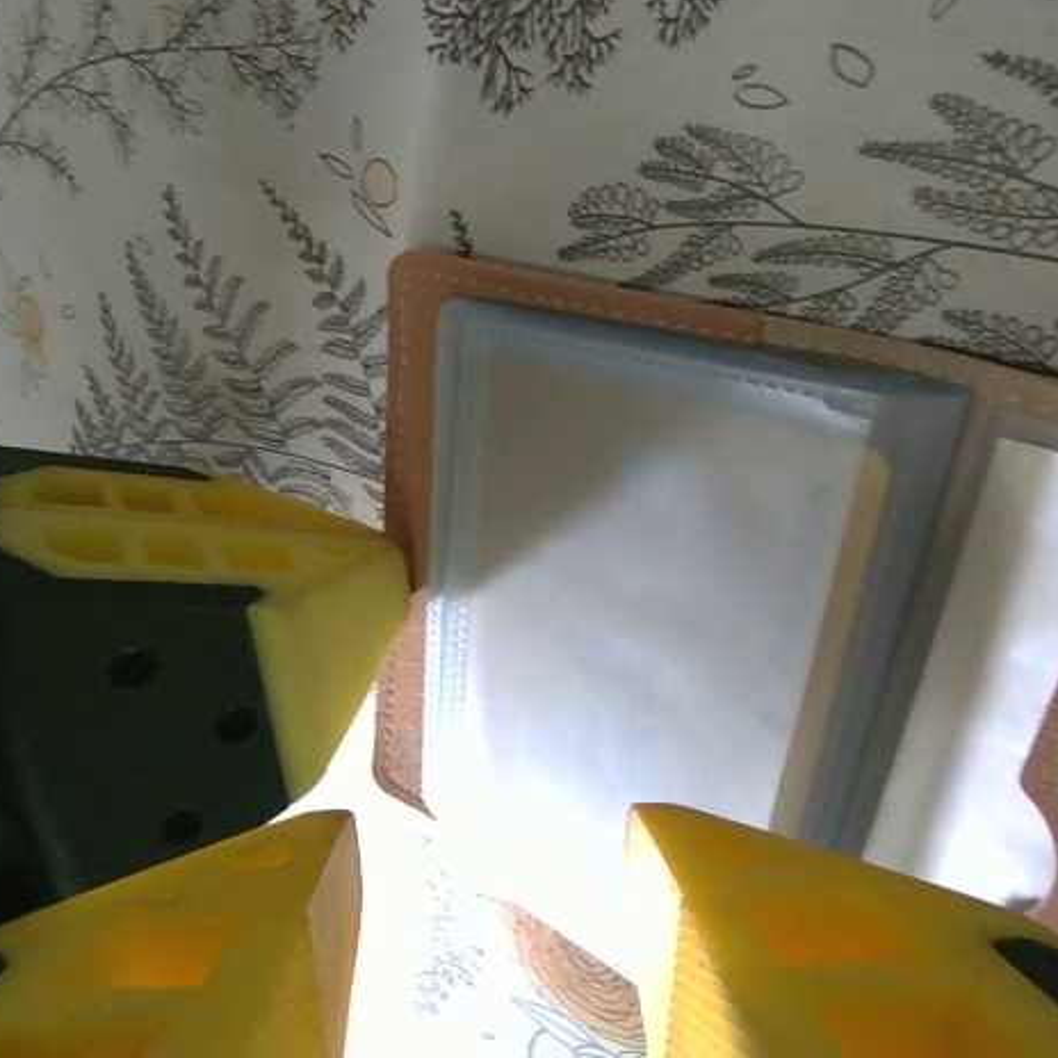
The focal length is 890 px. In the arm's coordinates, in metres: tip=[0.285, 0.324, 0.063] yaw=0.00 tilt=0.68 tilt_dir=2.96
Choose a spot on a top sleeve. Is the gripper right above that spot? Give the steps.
Top sleeve: at (660, 623)
Going straight down, the gripper lands at: (655, 707)
Gap right in the image ≈ 0.000 m
Gap up in the image ≈ 0.013 m
Image right, in the arm's axes = (cos(yaw), sin(yaw)) = (cos(0.00), sin(0.00)) = (1.000, 0.000)
Image up, in the arm's axes = (-sin(yaw), cos(yaw)) = (0.000, 1.000)
Move = gap right · image right + gap up · image up = 0.000 · (1.000, 0.000) + 0.013 · (0.000, 1.000) = (0.000, 0.013) m
Goal = tip + move = (0.285, 0.324) + (0.000, 0.013) = (0.285, 0.337) m
Distance to move = √(0.000² + 0.013²) = 0.013 m
Lined up (within 0.02 m)? 0.013 < 0.02, so yes
